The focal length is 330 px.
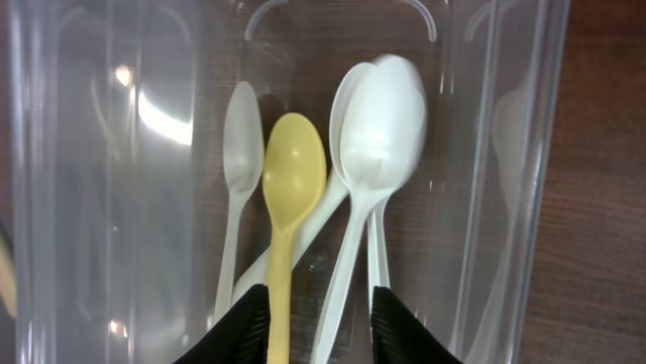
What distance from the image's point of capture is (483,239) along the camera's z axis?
16.2cm

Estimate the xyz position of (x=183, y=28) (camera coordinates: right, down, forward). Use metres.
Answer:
(-0.080, -0.088, 0.189)

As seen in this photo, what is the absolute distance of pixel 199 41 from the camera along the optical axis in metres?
0.19

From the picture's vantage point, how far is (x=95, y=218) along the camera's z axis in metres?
0.21

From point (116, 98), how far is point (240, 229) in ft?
0.37

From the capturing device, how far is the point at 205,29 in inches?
7.32

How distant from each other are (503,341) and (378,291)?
0.12 metres

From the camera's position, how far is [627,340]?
15.1cm

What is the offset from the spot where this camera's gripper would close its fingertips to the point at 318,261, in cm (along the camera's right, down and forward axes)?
(-0.1, 0.9, 8.6)

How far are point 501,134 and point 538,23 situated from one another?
2.08 inches

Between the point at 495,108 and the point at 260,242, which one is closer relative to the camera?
the point at 495,108

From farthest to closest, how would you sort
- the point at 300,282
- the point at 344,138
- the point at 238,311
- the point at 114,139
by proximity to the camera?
1. the point at 114,139
2. the point at 300,282
3. the point at 344,138
4. the point at 238,311

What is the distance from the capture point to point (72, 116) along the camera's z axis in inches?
8.37

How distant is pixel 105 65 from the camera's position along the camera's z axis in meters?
0.20

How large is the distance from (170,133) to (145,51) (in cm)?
5.2

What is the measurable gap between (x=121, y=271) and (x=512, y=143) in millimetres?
242

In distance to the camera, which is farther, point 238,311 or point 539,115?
point 539,115

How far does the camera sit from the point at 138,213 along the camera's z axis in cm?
20.6

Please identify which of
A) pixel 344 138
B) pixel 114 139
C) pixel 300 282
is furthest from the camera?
pixel 114 139

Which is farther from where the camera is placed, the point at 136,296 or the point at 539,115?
the point at 136,296

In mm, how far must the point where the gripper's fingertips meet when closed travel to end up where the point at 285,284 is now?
77

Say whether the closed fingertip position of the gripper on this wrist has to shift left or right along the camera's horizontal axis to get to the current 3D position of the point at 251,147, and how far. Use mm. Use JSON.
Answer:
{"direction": "left", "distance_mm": 35}

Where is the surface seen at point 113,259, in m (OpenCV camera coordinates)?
(-0.136, 0.052, 0.214)

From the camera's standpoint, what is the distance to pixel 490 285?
16.3cm

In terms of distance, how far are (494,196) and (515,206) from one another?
0.01 m

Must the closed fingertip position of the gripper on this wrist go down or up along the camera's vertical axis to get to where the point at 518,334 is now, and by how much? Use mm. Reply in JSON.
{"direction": "down", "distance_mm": 41}

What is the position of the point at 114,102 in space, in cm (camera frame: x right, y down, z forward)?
(-12.9, -4.9, 20.3)
